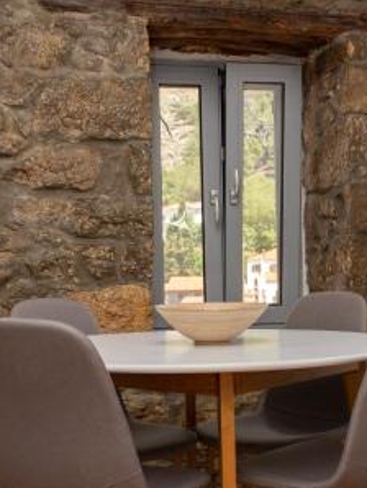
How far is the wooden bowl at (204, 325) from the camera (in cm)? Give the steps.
Opposite edges: (155, 309), (266, 309)
Physical span ≈ 29.8 cm
Span in the image = 266 - 155 = 111 px
Focal length ≈ 800 px
Depth = focal length × physical span / span in the image = 800 × 29.8 / 111 = 214.8 cm
